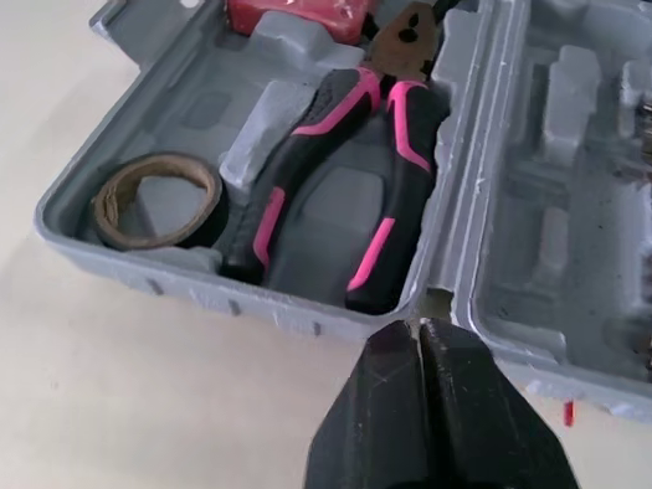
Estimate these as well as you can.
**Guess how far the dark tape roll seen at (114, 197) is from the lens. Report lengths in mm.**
About 162 mm from the camera.

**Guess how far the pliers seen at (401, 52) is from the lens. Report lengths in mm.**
About 205 mm from the camera.

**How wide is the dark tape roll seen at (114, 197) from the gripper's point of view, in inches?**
Looks like 1.7 in.

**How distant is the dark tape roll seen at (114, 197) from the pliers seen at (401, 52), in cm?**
roughly 12.8 cm

